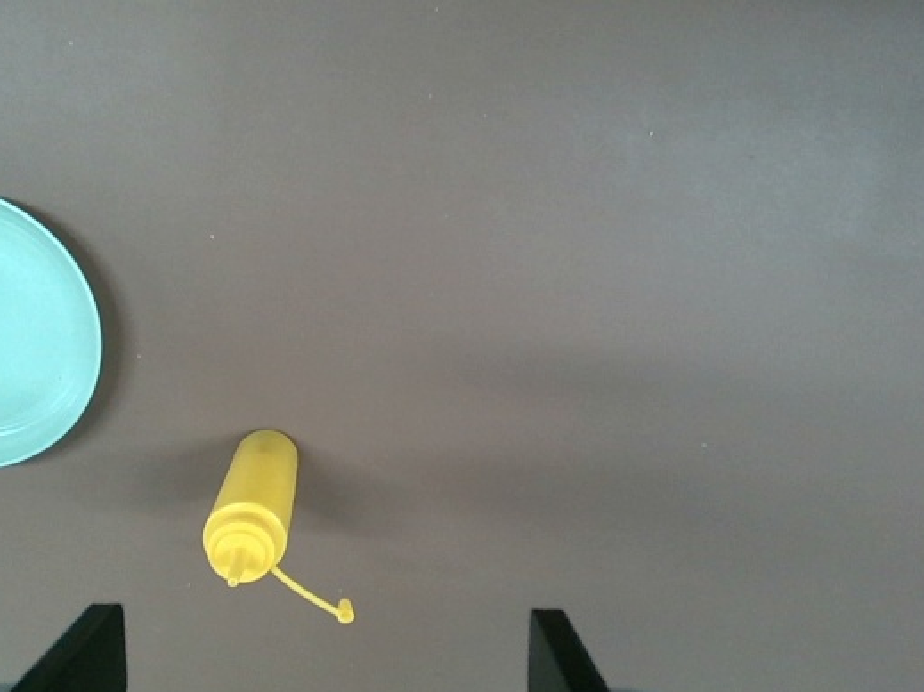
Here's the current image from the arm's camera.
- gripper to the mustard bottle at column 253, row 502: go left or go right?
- Left, that's it.
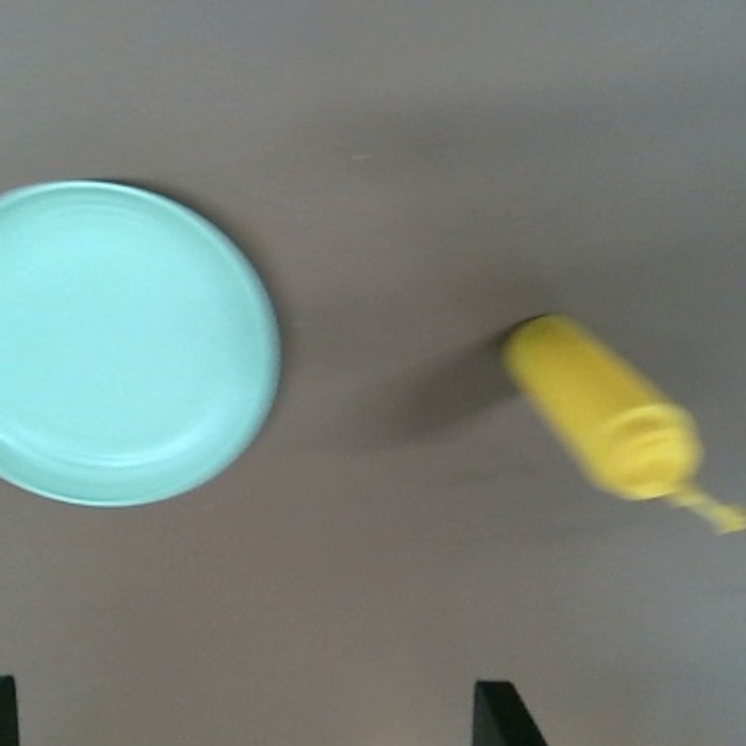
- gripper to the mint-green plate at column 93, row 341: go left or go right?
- Left, that's it.
